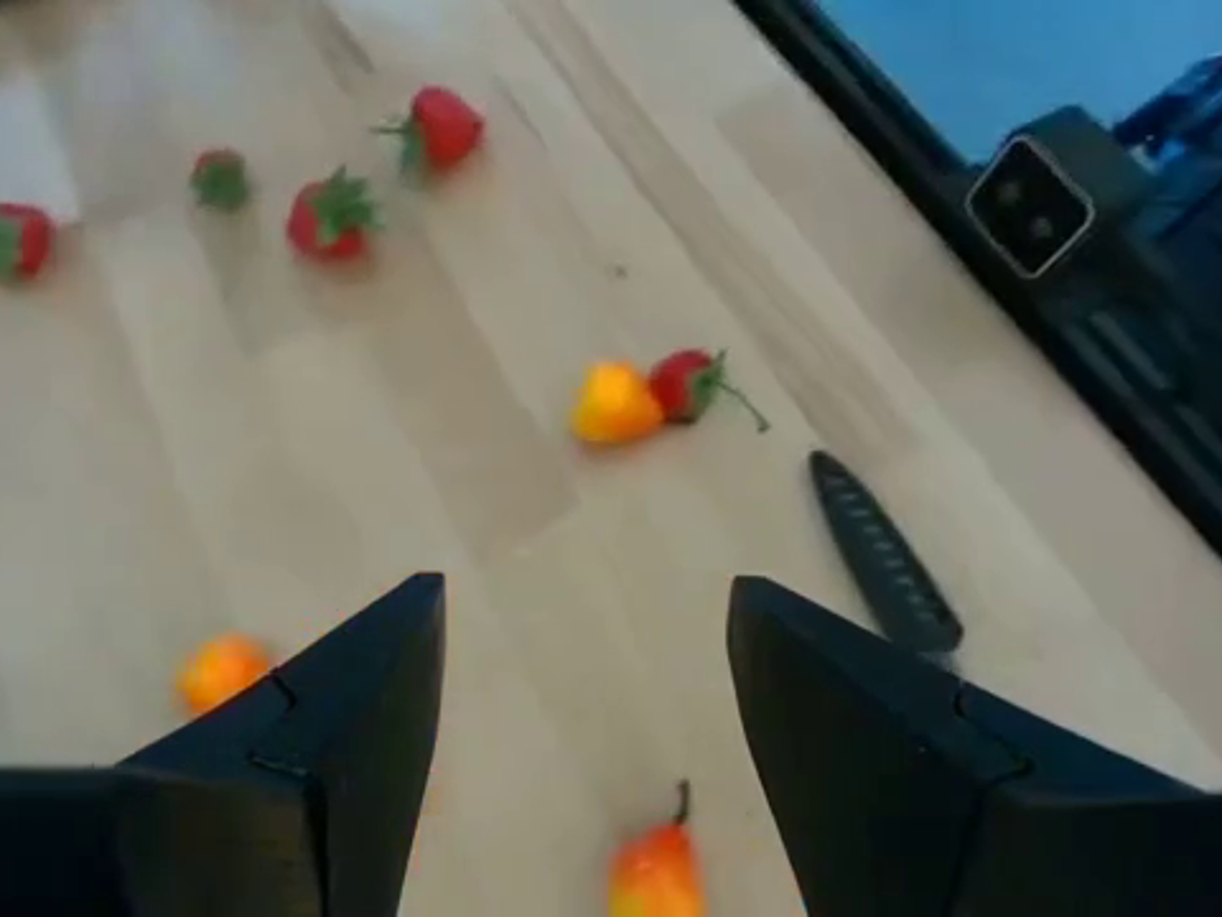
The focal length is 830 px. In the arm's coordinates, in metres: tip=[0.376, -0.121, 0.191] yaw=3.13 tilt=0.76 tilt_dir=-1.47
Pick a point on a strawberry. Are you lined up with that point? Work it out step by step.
Strawberry: at (329, 220)
Spot straight below the gripper: (602, 743)
Error right in the picture ~ -0.105 m
Error up in the picture ~ 0.210 m
Picture right, in the arm's axes = (cos(yaw), sin(yaw)) = (cos(3.13), sin(3.13)) = (-1.000, 0.012)
Picture up, in the arm's axes = (-sin(yaw), cos(yaw)) = (-0.012, -1.000)
Move = error right * picture right + error up * picture up = -0.105 * (-1.000, 0.012) + 0.210 * (-0.012, -1.000) = (0.102, -0.211) m
New position = tip + move = (0.376, -0.121) + (0.102, -0.211) = (0.478, -0.332) m
Length of the move = sqrt(0.102**2 + (-0.211)**2) = 0.234 m
Lined up (within 0.02 m)? 0.234 >= 0.02, so no
